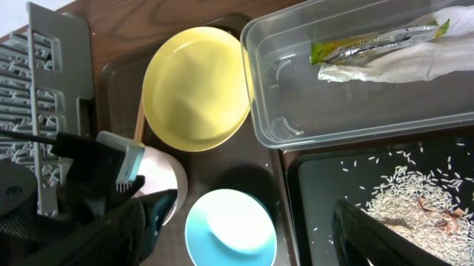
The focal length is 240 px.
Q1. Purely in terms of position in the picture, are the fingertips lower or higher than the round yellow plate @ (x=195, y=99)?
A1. lower

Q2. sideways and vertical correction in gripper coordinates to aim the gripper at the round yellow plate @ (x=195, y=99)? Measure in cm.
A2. 6.4 left; 3.8 down

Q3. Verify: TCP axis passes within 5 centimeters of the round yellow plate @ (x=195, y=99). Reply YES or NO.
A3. NO

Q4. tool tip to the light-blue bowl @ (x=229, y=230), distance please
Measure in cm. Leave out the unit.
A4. 26.6

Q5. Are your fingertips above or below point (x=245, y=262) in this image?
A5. above

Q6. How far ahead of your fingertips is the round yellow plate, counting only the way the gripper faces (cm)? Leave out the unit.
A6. 28.8

